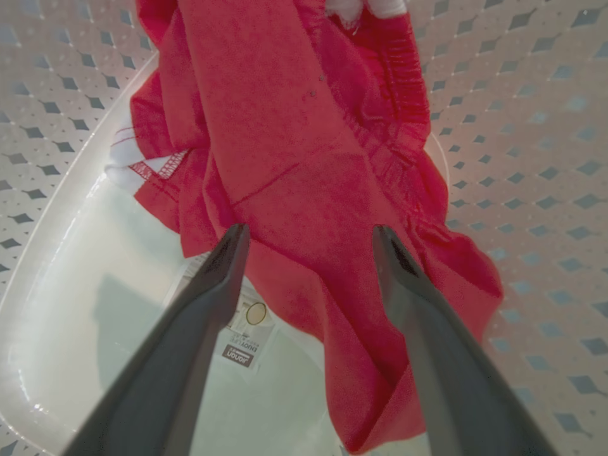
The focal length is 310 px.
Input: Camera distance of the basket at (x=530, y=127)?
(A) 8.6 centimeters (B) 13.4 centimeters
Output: (B) 13.4 centimeters
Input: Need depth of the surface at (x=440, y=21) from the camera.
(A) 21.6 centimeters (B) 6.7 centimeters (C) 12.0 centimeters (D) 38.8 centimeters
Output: (C) 12.0 centimeters
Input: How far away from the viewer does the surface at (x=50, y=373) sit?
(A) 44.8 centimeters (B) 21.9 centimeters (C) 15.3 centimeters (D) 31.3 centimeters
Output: (C) 15.3 centimeters
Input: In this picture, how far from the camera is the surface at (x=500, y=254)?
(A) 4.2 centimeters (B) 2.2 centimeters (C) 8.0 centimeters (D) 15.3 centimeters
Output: (D) 15.3 centimeters
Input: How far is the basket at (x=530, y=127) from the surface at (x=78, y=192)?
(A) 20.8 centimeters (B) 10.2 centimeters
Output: (A) 20.8 centimeters
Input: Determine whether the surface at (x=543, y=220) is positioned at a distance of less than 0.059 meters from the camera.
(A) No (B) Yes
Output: (A) No
